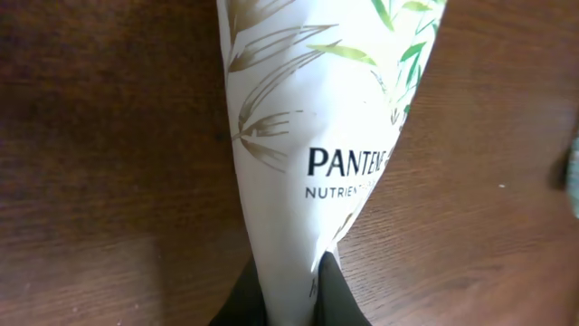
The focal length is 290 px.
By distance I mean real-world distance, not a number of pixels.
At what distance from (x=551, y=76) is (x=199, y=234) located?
234 mm

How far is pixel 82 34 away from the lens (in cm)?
7.0

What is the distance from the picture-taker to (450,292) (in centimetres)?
20.6

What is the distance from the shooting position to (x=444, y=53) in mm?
134

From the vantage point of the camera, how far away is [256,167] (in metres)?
0.07

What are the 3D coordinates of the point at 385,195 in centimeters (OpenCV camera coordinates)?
(4.8, 1.6, 14.2)

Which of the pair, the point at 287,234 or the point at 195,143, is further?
the point at 195,143

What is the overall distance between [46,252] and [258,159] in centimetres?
6.5

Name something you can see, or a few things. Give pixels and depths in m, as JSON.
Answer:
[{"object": "white Pantene tube", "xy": [311, 136], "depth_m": 0.066}]

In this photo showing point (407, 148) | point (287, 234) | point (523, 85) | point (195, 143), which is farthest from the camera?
point (523, 85)

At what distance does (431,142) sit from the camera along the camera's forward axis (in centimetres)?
14.7

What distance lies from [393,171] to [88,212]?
0.12 m

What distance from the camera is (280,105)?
66 mm

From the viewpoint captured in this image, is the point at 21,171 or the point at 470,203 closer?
the point at 21,171

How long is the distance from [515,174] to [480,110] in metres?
0.08

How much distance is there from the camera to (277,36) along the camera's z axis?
0.208 feet

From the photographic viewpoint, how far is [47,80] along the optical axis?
0.227ft

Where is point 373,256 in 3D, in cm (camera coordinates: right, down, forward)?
(4.4, 4.9, 15.1)
